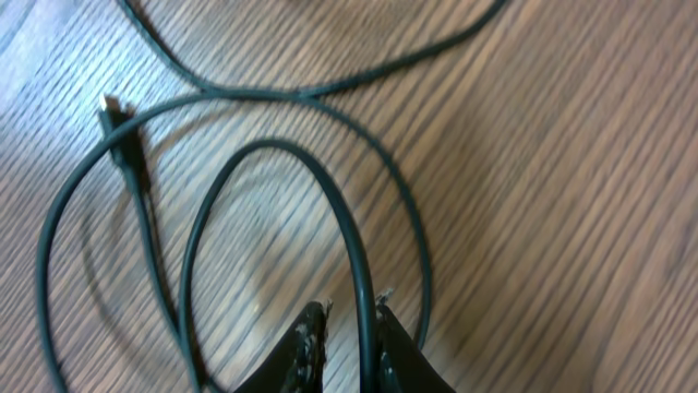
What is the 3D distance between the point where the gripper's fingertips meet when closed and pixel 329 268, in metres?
0.061

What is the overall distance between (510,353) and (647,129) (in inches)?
4.72

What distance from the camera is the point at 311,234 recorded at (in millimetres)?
156

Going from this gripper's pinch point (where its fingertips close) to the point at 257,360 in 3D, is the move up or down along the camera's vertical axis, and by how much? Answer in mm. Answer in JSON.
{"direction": "down", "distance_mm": 38}

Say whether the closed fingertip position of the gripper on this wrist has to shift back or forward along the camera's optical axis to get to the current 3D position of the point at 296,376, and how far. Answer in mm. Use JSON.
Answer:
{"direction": "back", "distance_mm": 28}

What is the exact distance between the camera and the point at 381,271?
0.156 m

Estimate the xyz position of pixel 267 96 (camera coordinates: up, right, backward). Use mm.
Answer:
(43, -36, -154)

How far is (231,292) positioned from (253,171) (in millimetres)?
53

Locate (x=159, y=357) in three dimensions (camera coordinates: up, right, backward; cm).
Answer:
(-7.0, -8.3, -15.3)

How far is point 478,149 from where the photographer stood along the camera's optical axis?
0.158m

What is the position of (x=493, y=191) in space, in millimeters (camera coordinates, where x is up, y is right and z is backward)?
(2, 64, -158)

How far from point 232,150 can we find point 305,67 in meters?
0.049

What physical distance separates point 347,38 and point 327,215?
0.079 meters

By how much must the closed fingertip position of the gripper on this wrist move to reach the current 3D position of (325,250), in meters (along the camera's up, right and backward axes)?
(0.010, -0.010, -0.061)

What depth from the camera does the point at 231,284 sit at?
15.5cm

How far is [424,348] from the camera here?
6.16 inches

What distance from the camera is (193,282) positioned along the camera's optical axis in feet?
0.505

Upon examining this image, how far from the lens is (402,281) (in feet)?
0.512

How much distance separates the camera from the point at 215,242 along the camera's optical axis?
15.5 cm

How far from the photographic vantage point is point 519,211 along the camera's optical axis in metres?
0.159

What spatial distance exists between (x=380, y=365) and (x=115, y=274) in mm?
133

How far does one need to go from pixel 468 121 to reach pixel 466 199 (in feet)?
0.114
